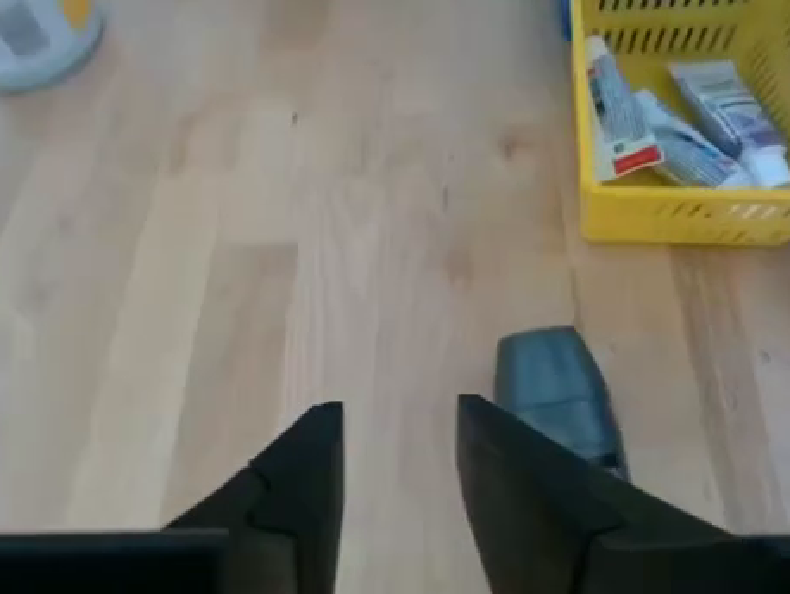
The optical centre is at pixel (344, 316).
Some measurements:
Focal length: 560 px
1. position of the white tube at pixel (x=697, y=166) wrt camera, x right, y up, z forward, units inches?
[6.6, 2.8, 10.3]
